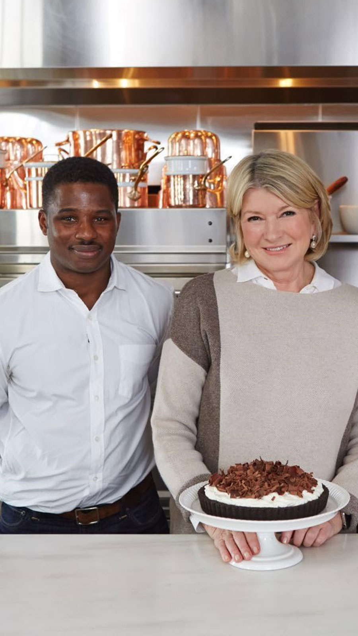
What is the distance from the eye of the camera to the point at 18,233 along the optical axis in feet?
8.75

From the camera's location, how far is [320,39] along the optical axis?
257cm

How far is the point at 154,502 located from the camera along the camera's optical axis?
1.74 metres

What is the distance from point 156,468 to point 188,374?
51.0 inches

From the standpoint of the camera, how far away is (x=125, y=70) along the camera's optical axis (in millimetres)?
2666

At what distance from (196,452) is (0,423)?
47cm

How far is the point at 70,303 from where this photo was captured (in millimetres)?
1646

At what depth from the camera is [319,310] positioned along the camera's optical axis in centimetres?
151

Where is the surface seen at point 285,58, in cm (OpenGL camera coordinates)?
(34, 84, -258)

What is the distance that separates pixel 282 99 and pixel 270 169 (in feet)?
5.28

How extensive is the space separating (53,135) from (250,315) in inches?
72.7

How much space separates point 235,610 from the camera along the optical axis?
1.02 meters

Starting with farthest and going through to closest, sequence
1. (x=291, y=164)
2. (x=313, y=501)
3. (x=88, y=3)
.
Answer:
(x=88, y=3) → (x=291, y=164) → (x=313, y=501)

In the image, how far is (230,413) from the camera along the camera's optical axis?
1.46 m

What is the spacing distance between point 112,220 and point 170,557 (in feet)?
2.34

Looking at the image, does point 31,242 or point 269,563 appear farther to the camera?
point 31,242

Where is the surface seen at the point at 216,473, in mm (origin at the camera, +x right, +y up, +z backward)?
(67, -281, -1444)

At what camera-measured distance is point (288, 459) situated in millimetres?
1442

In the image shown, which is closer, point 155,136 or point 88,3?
point 88,3

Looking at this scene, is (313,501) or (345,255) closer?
(313,501)

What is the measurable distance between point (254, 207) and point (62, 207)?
1.26 feet

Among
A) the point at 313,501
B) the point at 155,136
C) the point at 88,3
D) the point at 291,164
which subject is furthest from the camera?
the point at 155,136

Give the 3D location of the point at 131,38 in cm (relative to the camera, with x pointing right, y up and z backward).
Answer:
(-16, 91, -260)
